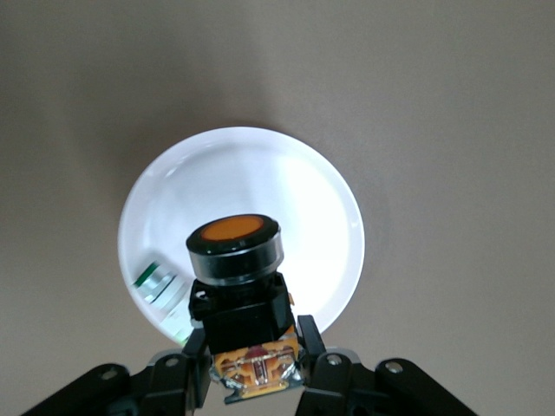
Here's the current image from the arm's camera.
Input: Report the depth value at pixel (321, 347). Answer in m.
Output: 0.126 m
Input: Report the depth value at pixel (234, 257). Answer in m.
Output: 0.116 m
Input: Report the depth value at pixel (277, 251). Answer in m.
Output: 0.127 m
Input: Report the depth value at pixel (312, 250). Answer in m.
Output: 0.270 m
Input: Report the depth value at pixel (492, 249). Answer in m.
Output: 0.282 m
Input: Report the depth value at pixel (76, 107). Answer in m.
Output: 0.245 m
